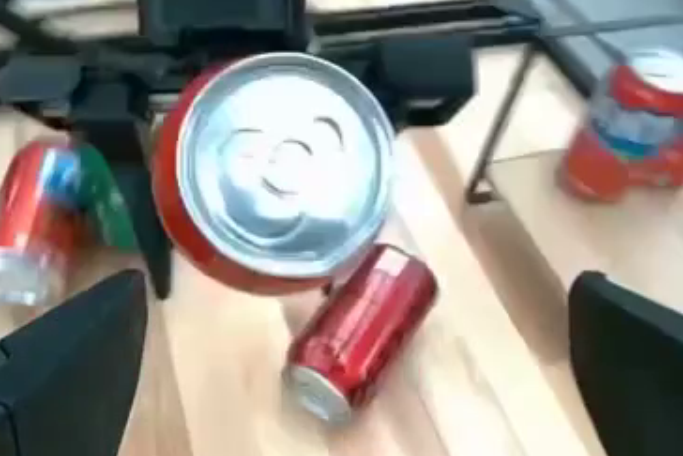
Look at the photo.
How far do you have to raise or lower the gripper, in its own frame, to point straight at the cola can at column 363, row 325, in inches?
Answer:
6.3 inches down
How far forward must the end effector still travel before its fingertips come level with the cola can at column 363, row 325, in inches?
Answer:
approximately 9.6 inches
